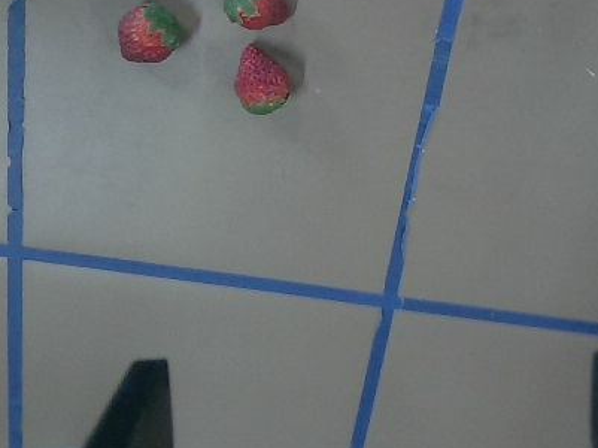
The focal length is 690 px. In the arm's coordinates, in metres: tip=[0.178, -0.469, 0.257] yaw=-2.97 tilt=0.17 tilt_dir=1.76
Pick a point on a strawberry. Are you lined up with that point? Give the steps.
Strawberry: at (264, 90)
Going straight down, the gripper lands at: (346, 101)
Offset right in the image ~ -0.045 m
Offset up in the image ~ 0.014 m
Image right, in the arm's axes = (cos(yaw), sin(yaw)) = (cos(-2.97), sin(-2.97)) = (-0.985, -0.171)
Image up, in the arm's axes = (-sin(yaw), cos(yaw)) = (0.171, -0.985)
Move = offset right * image right + offset up * image up = -0.045 * (-0.985, -0.171) + 0.014 * (0.171, -0.985) = (0.047, -0.006) m
Goal = tip + move = (0.178, -0.469) + (0.047, -0.006) = (0.225, -0.475) m
Distance to move = sqrt(0.047**2 + (-0.006)**2) = 0.047 m
Lined up (within 0.02 m)? 0.047 >= 0.02, so no
